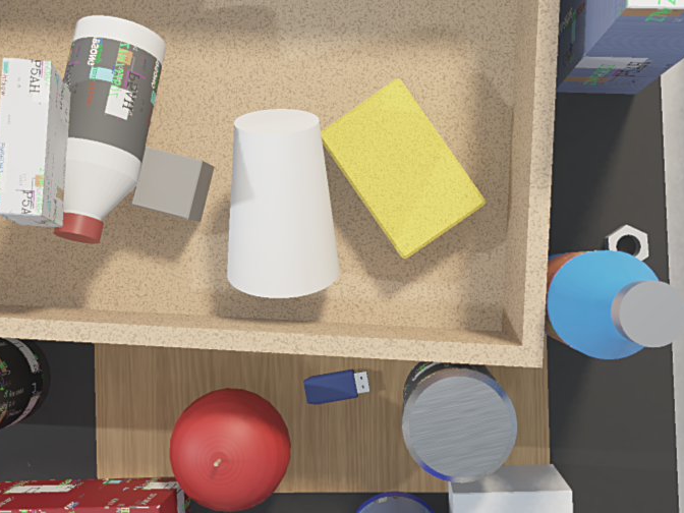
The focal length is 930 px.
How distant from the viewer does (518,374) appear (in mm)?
652

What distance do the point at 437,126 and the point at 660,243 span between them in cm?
17.5

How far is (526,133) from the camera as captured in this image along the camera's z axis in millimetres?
561

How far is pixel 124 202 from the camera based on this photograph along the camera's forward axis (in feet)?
2.20

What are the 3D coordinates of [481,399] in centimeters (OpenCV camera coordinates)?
(8.0, 8.2, 53.3)

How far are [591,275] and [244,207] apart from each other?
0.710 ft

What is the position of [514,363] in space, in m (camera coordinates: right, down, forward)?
(0.099, 0.062, 0.534)

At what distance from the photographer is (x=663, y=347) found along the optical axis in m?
0.65

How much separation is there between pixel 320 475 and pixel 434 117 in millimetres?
267

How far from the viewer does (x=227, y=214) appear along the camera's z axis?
0.67 metres

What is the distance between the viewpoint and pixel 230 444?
0.59 meters

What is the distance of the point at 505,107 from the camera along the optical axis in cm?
65.1

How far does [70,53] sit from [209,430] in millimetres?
265

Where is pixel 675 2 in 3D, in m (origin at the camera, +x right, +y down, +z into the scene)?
(0.156, -0.119, 0.436)

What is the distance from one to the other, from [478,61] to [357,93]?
0.09m

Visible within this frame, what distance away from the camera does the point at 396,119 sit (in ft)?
2.03

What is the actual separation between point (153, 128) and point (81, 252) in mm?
104

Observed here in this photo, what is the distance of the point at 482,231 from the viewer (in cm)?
65.2
